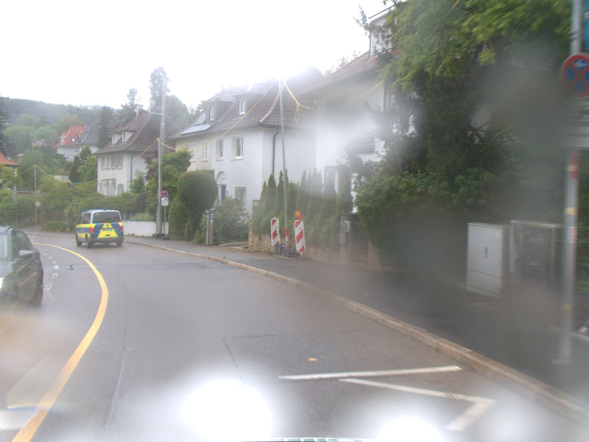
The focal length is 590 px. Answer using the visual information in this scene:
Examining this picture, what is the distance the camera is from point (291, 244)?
2097 centimetres

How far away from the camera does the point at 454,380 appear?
20.4 ft

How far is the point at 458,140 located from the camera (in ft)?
45.5

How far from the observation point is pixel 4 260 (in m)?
10.0

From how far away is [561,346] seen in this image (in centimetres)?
710

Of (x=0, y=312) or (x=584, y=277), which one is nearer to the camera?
(x=0, y=312)

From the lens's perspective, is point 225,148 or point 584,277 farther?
point 225,148

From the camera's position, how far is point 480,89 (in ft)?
50.1

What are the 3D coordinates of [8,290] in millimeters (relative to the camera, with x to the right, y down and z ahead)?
(-4059, 933, 8383)

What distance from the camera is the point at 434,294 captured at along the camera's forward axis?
11.7m

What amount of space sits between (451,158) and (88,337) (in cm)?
986

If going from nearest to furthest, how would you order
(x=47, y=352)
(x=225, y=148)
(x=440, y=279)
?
(x=47, y=352)
(x=440, y=279)
(x=225, y=148)

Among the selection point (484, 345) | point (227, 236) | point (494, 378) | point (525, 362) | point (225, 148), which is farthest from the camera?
point (225, 148)

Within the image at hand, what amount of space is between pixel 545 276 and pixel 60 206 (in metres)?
58.1

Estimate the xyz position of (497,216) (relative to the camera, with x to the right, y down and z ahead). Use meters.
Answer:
(4.78, -0.10, 14.10)

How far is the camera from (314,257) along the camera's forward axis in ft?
63.6

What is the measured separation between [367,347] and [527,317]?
281 cm

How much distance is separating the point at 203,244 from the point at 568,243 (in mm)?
24609

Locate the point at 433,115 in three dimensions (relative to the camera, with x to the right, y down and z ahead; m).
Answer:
(3.25, -2.35, 13.95)

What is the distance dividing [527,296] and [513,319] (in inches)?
31.2

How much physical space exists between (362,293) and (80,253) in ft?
81.7

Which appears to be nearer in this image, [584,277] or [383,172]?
[584,277]

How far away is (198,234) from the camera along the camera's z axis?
3258 centimetres
